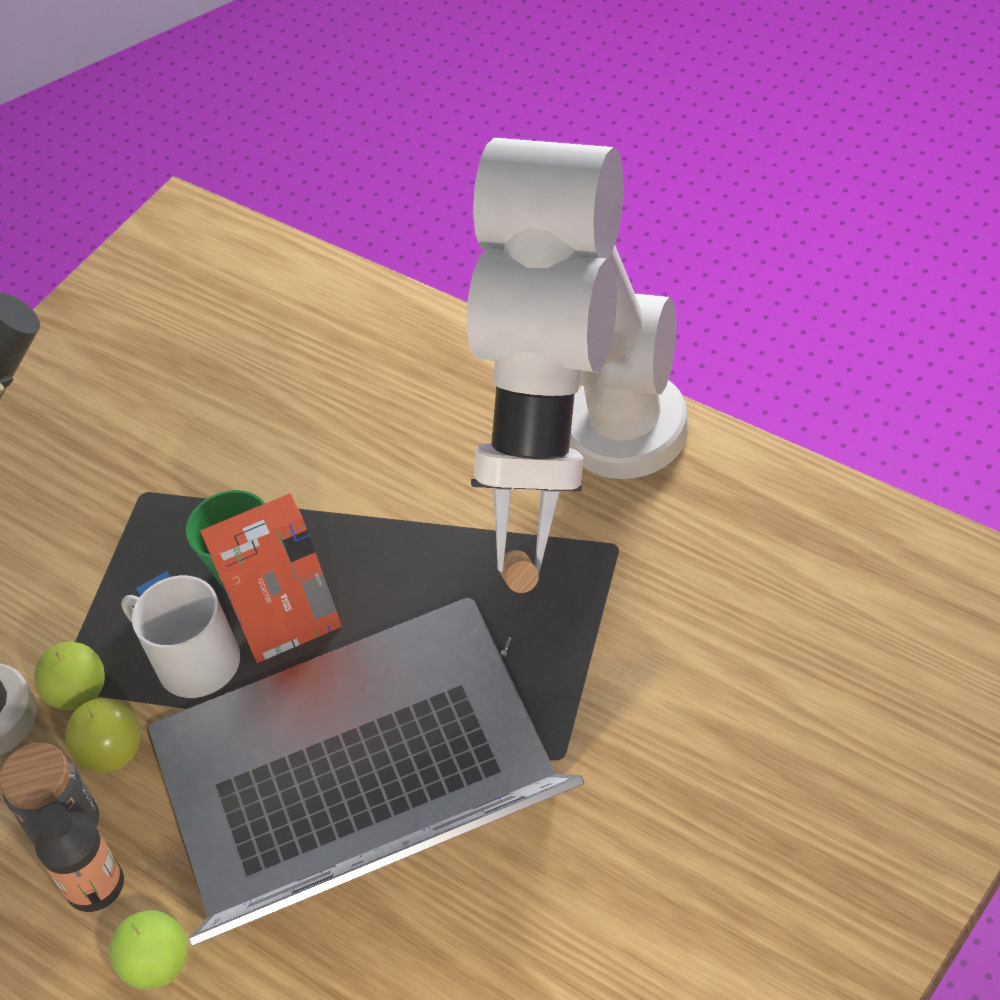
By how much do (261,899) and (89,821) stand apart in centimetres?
19.4

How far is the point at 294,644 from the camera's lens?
2.127 m

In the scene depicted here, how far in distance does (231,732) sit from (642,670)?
1.372 feet

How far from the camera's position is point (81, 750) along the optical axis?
6.643ft

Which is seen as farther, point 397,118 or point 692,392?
point 397,118

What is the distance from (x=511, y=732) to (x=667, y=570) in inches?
9.82

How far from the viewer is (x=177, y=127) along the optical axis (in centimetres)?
410.1

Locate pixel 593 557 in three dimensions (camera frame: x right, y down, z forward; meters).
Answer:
(0.098, 0.060, 2.145)

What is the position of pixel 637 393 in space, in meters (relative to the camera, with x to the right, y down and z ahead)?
(0.144, -0.111, 2.141)

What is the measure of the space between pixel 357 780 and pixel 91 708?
277 millimetres

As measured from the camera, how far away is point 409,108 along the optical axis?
4.031 m

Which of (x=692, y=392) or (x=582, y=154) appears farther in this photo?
(x=692, y=392)

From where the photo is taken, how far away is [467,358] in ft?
7.704

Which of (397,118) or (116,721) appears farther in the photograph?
(397,118)

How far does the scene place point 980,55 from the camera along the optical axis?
3881 millimetres

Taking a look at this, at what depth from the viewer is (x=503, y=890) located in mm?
1921

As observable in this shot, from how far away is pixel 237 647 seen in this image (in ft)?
6.980
